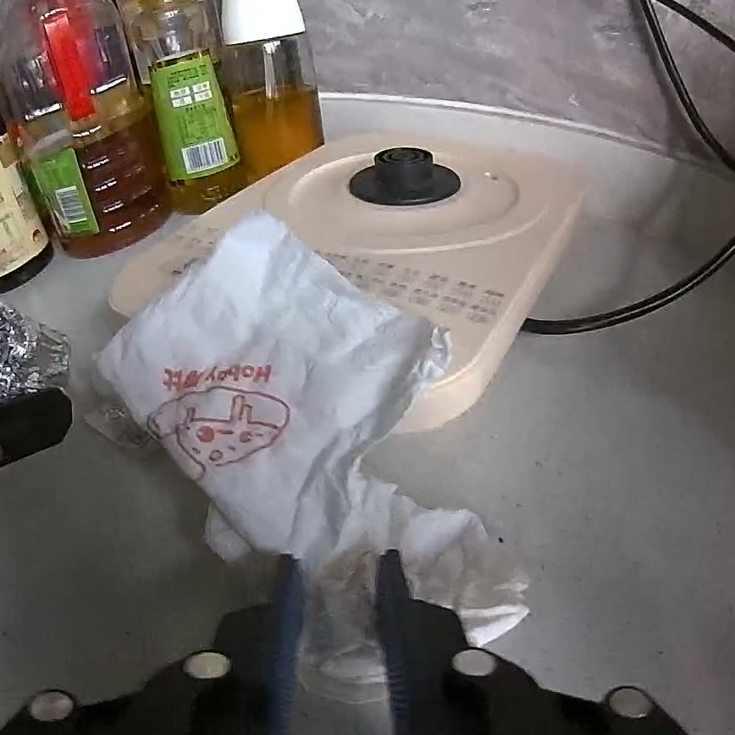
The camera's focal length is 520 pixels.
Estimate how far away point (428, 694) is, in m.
0.074
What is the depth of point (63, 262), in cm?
30.3
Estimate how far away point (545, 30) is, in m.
0.211
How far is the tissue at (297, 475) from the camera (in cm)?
14.0
